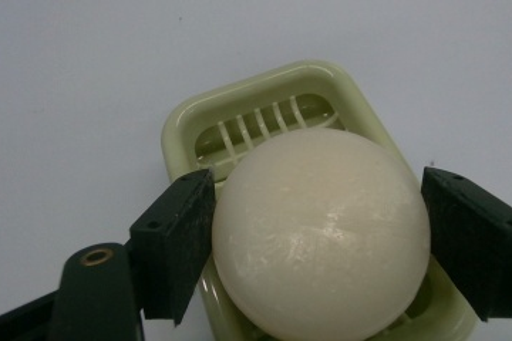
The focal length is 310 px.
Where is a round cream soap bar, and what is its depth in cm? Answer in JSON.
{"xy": [322, 230], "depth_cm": 7.4}
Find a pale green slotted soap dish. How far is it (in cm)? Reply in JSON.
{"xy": [302, 95], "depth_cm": 14.2}
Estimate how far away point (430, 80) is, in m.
0.169
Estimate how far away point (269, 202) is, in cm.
7.8
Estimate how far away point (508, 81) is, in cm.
16.7
